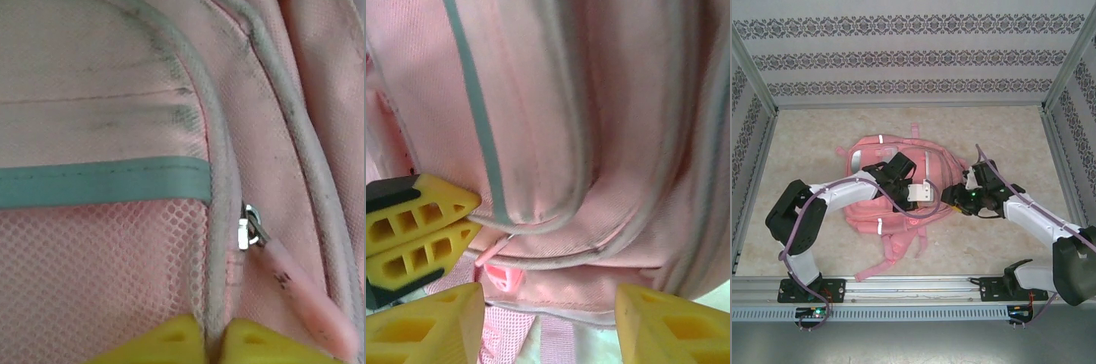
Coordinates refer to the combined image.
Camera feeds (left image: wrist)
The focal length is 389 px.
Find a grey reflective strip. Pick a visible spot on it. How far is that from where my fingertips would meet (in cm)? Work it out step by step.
Where the fingertips would meet: at (214, 340), depth ≈ 9.4 cm
Grey reflective strip: at (51, 188), depth ≈ 9.2 cm
Ahead = object depth − fingertip depth = 9.2 − 9.4 = -0.2 cm
Right of the fingertips ≈ -3.9 cm
Down from the fingertips ≈ -3.7 cm
Total distance = √(ahead² + right² + down²) = √((-0.2)² + (-3.9)² + (-3.7)²) = 5.4 cm
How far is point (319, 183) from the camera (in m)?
0.10
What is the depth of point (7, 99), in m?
0.10
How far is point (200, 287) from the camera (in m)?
0.09
